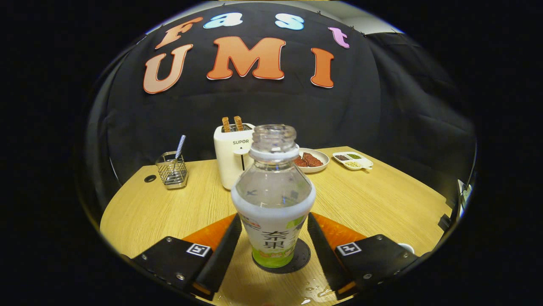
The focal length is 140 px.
> Determine the additional camera distance of point (223, 206) over the uncapped bottle at pixel (272, 199). Measure in inches. Return JSON.
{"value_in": 7.1}
